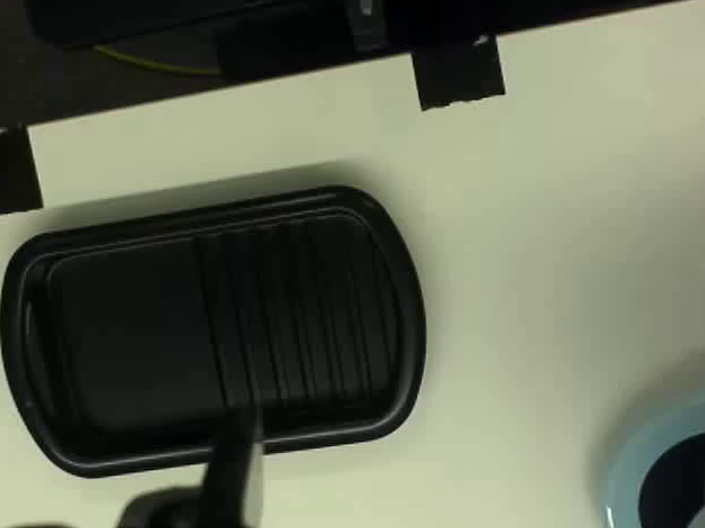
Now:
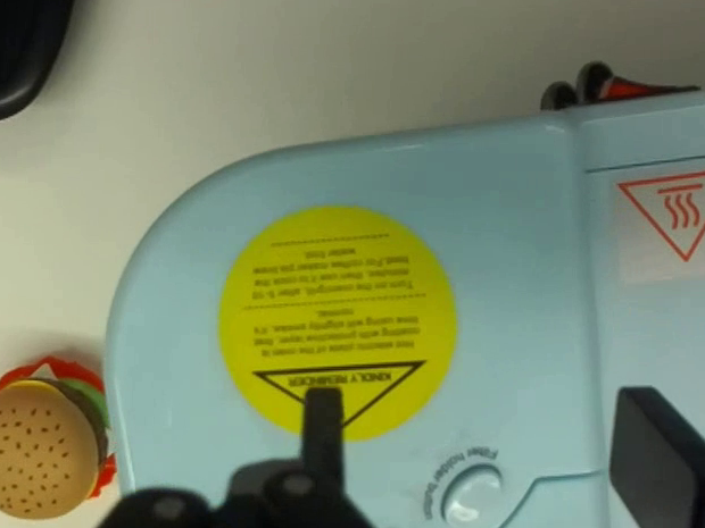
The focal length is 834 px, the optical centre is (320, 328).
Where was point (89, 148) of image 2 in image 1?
[446, 429]
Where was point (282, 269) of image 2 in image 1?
out of view
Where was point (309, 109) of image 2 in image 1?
[619, 351]
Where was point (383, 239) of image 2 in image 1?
out of view
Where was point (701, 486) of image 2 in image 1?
on the gripper
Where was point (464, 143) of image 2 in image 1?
out of view
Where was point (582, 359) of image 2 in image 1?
out of view
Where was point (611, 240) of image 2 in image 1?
out of view
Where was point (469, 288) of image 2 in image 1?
out of view
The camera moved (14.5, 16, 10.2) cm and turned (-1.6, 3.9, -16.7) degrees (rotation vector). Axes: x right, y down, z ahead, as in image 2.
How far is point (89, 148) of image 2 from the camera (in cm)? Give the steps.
Match in image 1: (446, 429)
Lens distortion: small
Without the rotation = (446, 429) rotated by (1.6, -3.9, 16.7) degrees = (358, 429)
Parallax in y = 429 - 148 = 281 px
Pixels from centre = 429 - 328 = 101 px
Depth = (focal length · move down - pixels from centre · move ahead) / parallax = (834 · 16 - 101 · 10.2) / 281 = (13344 - 1030.2) / 281 = 12313.8 / 281 = 43.8 cm
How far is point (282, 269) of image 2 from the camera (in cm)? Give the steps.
Match in image 1: out of view, so can't triangulate
Depth by eye ≈ 22.5 cm
